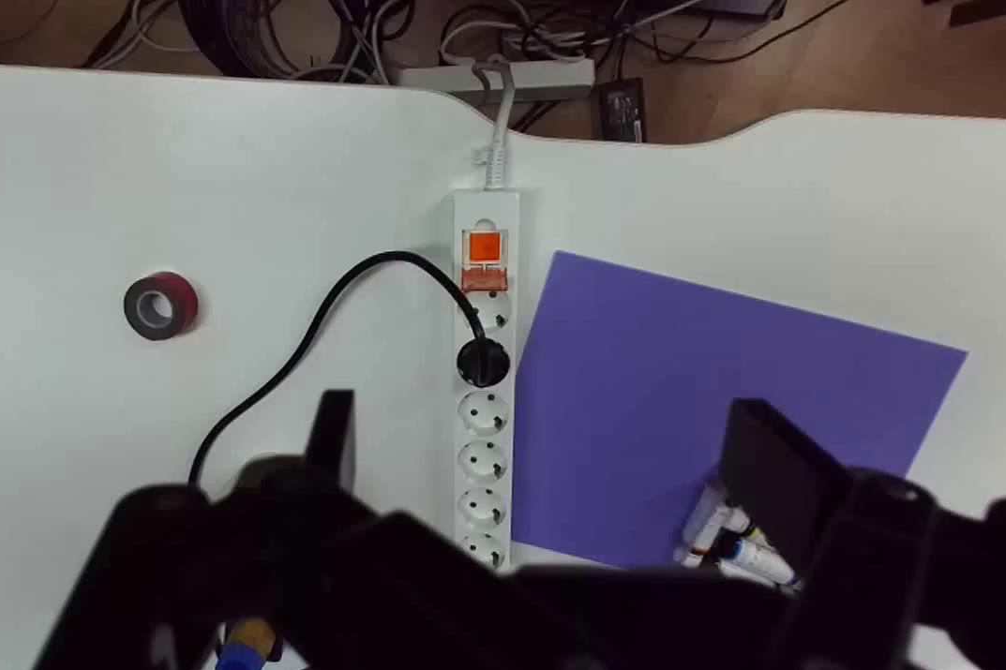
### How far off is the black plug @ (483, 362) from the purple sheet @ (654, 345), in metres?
The straight-line distance between the purple sheet @ (654, 345) and the black plug @ (483, 362) is 0.169 metres.

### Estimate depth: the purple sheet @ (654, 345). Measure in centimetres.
Measured from the camera, the purple sheet @ (654, 345) is 54.6 centimetres away.

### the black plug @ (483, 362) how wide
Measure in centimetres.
For the black plug @ (483, 362), the width is 3.8 centimetres.

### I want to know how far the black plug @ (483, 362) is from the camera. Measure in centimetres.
The depth of the black plug @ (483, 362) is 46.0 centimetres.

